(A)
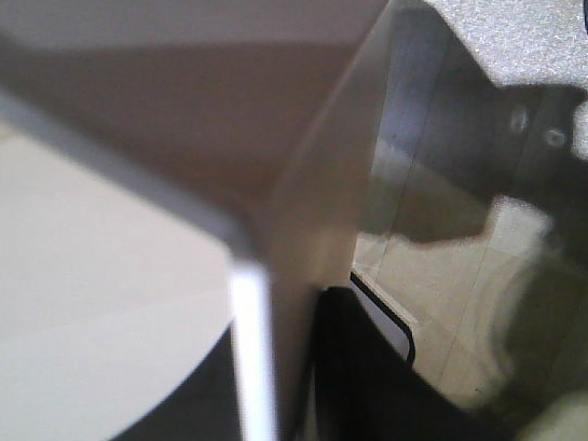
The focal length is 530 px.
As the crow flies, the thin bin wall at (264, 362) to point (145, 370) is 18.4 centimeters.
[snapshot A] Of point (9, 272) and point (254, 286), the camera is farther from point (9, 272).
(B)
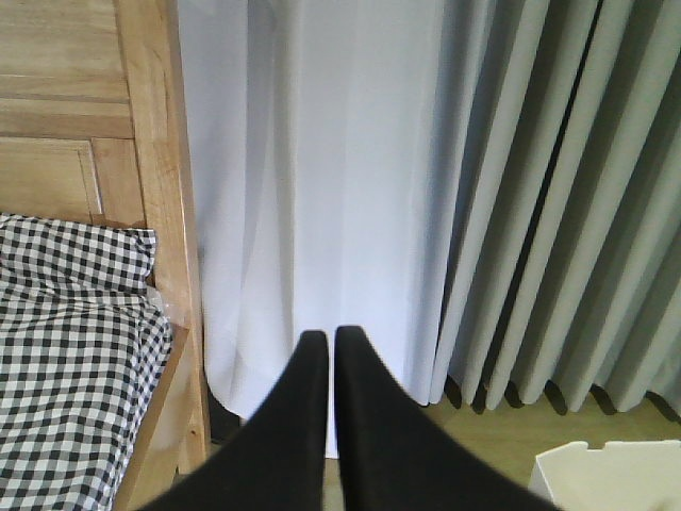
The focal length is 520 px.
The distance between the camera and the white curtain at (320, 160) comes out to 87.3 centimeters.
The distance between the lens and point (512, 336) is 119.4 centimeters.
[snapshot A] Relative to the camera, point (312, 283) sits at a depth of 10.8 centimeters.
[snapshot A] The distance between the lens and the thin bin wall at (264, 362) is 9.2 centimeters.
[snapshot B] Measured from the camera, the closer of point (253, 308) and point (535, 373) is point (253, 308).
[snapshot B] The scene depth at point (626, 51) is 95.5 centimeters.
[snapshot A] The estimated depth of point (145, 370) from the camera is 25.7 centimeters.
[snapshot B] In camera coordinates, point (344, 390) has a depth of 9.7 centimeters.
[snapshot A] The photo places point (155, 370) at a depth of 25.5 centimeters.
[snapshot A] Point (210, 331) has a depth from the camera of 27.4 centimeters.
